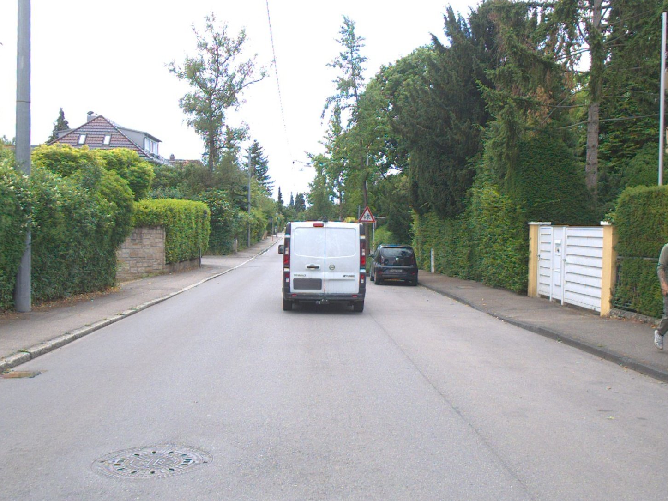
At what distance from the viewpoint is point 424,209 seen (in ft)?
123

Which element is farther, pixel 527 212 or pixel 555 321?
pixel 527 212

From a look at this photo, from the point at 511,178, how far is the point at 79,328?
45.3 feet

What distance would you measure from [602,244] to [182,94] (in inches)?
1589

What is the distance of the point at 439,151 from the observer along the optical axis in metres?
29.4

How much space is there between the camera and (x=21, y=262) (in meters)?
14.1

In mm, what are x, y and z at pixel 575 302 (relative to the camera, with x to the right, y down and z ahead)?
(6087, 1249, 18840)

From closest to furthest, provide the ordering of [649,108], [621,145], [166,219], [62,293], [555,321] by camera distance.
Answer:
1. [555,321]
2. [62,293]
3. [649,108]
4. [166,219]
5. [621,145]

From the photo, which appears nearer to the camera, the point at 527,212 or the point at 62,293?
the point at 62,293

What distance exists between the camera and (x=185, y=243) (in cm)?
3345

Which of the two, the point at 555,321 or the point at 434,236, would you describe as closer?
the point at 555,321

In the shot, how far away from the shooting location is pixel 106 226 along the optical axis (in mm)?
18748

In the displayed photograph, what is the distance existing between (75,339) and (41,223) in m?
3.69

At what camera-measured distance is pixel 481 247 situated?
26156 mm

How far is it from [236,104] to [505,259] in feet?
127

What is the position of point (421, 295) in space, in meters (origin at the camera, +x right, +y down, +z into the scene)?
(2.60, 1.27, 22.21)

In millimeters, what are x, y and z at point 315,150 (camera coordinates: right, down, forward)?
(-1542, -7838, 61127)

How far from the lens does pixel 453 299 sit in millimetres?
20712

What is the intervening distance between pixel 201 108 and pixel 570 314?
137 feet

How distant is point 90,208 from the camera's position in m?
17.5

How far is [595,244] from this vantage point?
56.0ft

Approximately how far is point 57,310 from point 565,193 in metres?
13.6

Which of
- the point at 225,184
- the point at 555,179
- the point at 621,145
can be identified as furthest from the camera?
the point at 225,184
